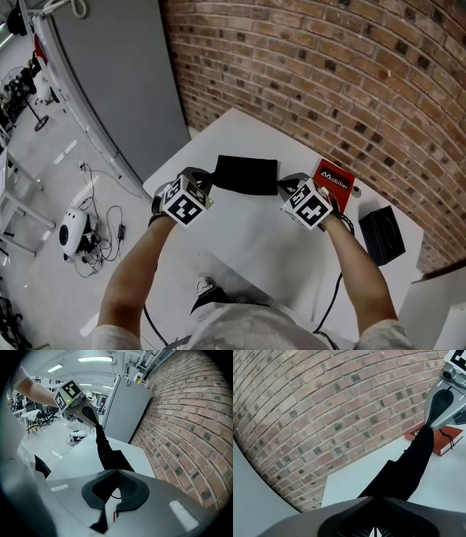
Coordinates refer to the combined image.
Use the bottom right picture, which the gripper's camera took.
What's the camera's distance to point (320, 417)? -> 0.507 metres or so.
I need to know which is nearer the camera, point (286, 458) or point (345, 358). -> Point (345, 358), by the look of it.
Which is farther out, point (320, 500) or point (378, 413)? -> Point (320, 500), I'd say.
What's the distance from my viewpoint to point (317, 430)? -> Maybe 0.529 metres.
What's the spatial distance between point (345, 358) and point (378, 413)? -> approx 0.331 metres
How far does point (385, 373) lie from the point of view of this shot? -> Around 0.437 metres.
